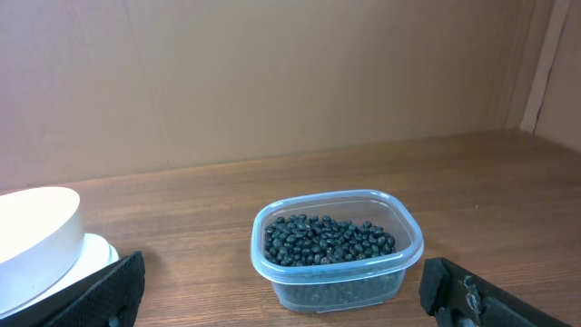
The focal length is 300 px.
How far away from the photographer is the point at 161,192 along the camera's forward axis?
55.0 cm

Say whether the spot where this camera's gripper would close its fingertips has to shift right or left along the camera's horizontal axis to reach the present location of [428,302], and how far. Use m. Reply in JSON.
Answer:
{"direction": "right", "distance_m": 0.045}

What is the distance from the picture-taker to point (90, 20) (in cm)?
51.7

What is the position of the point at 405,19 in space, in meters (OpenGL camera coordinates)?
(0.223, 0.272, -0.555)

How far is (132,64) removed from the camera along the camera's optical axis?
0.554 metres

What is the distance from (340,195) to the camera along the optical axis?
342 millimetres

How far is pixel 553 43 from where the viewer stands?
57.6cm

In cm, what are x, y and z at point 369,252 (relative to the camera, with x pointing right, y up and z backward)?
(8.0, -8.9, -29.0)

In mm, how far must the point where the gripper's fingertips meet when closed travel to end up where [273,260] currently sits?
195

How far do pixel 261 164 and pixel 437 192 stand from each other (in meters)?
0.330

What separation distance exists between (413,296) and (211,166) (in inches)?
18.14

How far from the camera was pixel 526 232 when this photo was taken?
13.94 inches

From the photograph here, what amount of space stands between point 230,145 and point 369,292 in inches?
17.46

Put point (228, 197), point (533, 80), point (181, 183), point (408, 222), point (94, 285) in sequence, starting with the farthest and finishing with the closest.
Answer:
point (533, 80) > point (181, 183) > point (228, 197) > point (408, 222) > point (94, 285)

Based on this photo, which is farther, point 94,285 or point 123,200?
point 123,200

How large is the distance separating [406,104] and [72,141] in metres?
0.706

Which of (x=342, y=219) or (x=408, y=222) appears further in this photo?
(x=342, y=219)

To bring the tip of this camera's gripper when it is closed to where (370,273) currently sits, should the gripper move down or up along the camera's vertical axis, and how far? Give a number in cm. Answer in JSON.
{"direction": "down", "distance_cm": 5.7}

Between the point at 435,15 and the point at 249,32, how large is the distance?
0.355 metres

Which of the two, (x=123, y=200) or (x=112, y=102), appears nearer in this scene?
(x=123, y=200)

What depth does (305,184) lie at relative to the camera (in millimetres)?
519

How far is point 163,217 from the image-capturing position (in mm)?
469

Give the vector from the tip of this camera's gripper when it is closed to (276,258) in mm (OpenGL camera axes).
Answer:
(-11, -57, -187)

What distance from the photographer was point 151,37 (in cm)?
53.6

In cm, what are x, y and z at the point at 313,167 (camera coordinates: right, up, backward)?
(5.1, -0.9, -57.6)

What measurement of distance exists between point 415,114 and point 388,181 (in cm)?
21.9

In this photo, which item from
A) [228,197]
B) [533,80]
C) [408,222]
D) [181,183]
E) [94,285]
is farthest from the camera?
[533,80]
